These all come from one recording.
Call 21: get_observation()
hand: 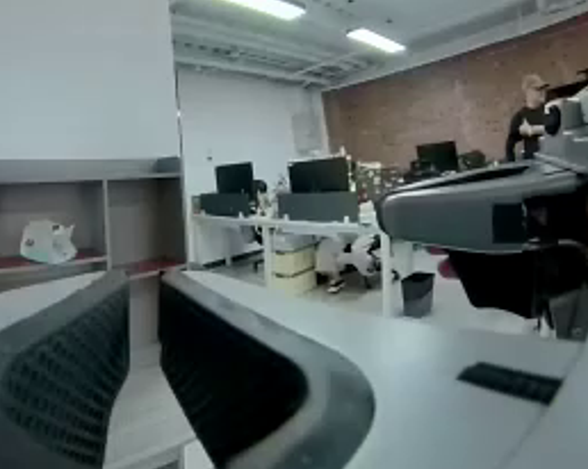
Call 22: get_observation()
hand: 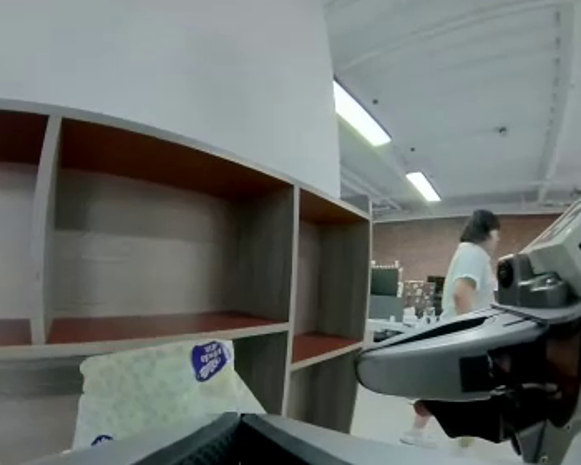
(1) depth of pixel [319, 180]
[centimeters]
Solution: 67 cm
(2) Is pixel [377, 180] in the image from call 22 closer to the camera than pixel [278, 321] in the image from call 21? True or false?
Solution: false
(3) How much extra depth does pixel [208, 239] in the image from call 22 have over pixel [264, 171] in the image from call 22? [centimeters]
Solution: 7 cm
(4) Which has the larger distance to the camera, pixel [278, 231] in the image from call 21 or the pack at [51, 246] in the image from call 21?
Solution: pixel [278, 231] in the image from call 21
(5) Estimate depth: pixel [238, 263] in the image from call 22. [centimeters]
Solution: 44 cm
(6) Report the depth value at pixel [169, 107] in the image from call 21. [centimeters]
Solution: 106 cm
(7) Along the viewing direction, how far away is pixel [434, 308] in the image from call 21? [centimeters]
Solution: 306 cm
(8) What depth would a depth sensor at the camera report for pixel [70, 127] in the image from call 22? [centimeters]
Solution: 18 cm
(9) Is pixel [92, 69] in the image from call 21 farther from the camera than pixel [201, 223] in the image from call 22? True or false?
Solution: true
